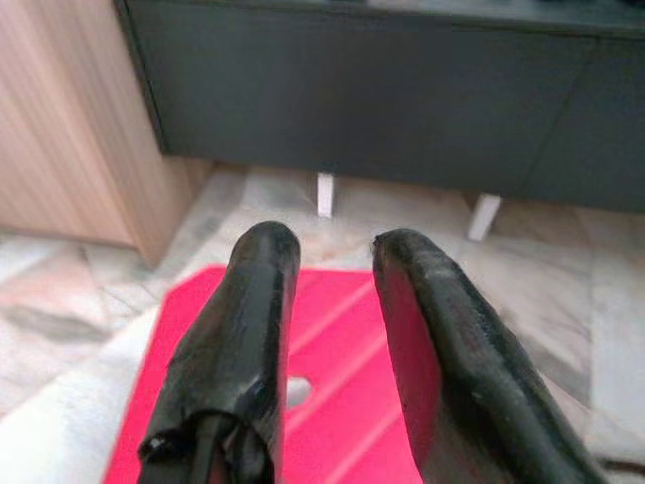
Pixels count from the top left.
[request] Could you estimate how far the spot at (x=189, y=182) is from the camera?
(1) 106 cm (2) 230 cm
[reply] 1
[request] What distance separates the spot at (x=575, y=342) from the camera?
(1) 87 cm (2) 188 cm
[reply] 1
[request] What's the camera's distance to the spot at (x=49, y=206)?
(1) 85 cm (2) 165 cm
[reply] 1
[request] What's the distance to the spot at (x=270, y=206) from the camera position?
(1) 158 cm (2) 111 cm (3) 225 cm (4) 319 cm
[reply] 2
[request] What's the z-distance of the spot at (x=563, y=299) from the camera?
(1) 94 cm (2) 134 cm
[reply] 1
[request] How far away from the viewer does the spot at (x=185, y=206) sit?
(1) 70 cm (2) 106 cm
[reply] 2
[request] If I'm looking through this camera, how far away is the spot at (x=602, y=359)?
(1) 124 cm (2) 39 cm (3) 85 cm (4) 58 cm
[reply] 3
